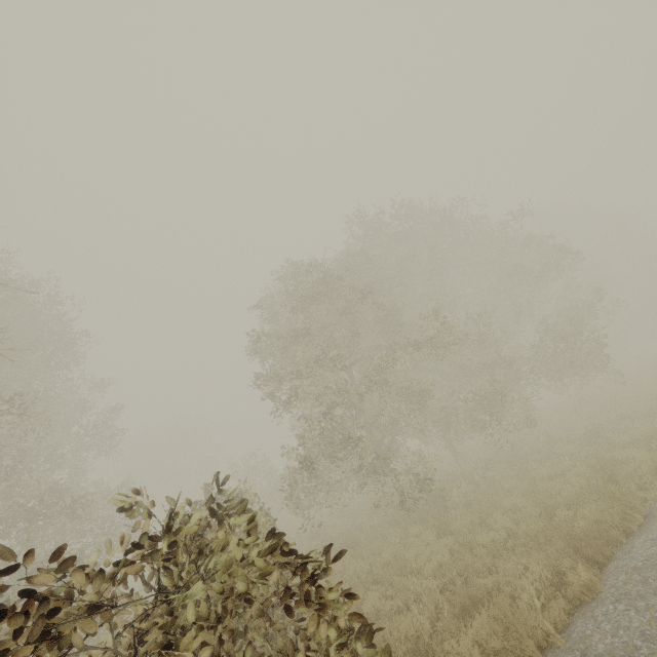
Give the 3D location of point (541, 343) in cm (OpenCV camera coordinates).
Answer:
(956, 67, 1475)

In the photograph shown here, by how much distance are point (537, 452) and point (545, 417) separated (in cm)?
809

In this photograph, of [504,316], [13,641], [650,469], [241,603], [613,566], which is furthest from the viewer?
[504,316]

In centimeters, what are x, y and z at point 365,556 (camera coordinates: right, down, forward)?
(101, 615, 884)

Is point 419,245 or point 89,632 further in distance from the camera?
point 419,245

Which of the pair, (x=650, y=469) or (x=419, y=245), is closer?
(x=650, y=469)

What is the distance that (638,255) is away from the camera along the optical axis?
31547 mm

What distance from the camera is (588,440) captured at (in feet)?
36.7

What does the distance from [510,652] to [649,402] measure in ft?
43.0

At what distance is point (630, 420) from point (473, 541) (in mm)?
8973

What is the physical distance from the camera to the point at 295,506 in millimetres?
12180

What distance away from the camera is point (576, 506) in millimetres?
7508

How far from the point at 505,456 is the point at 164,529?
43.9 ft

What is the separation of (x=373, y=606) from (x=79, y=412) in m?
20.2

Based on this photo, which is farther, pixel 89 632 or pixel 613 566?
pixel 613 566

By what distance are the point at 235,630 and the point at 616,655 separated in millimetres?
3939

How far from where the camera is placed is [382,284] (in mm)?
15469

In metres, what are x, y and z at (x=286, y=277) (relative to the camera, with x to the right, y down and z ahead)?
(-1.93, -2.36, 15.26)

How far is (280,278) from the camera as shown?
15.7m

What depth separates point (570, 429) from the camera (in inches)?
579

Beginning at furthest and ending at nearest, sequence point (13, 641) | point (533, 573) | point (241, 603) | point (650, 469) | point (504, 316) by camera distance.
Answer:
point (504, 316) → point (650, 469) → point (533, 573) → point (241, 603) → point (13, 641)

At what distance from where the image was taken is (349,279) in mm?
14562
